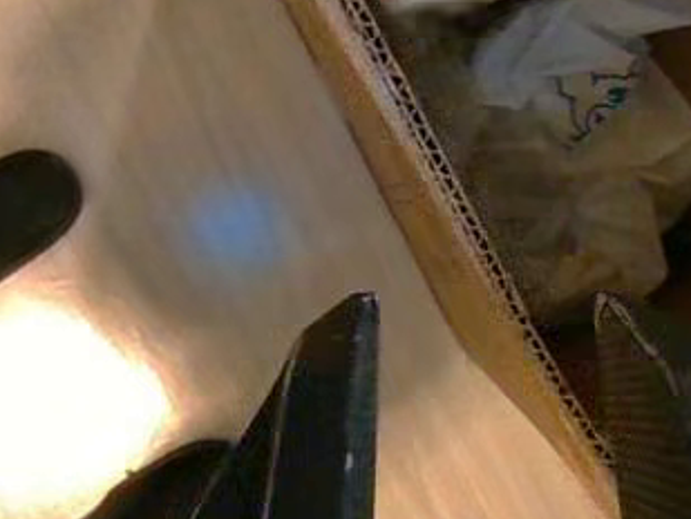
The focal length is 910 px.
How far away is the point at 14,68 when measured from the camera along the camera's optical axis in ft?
2.066

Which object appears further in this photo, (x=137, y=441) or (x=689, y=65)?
(x=137, y=441)

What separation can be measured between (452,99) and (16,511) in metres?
0.427

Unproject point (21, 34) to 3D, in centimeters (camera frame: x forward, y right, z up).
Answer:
(62.7, -22.0, 15.4)

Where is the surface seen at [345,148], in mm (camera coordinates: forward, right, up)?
(640, 0, 79)

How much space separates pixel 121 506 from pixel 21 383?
0.362 feet

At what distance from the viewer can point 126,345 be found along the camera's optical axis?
0.648 m

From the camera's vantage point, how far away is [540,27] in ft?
1.442

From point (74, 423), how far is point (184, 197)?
0.569ft

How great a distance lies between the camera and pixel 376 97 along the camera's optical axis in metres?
0.267

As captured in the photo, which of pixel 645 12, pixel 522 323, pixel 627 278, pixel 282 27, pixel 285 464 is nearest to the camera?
pixel 285 464

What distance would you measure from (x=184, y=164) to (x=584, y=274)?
28.8 cm

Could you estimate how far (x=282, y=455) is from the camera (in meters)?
0.078

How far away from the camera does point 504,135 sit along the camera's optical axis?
18.33 inches

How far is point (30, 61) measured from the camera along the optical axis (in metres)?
0.630

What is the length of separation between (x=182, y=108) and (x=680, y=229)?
34.4 centimetres

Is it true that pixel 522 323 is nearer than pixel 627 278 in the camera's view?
Yes

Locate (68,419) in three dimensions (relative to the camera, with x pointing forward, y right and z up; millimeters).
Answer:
(650, -191, -109)

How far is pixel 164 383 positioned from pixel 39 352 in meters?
0.088

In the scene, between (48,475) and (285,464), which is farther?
(48,475)

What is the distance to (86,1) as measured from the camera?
2.052ft

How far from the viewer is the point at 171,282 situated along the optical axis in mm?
646

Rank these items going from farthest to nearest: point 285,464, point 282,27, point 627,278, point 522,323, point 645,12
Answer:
point 282,27 → point 627,278 → point 645,12 → point 522,323 → point 285,464
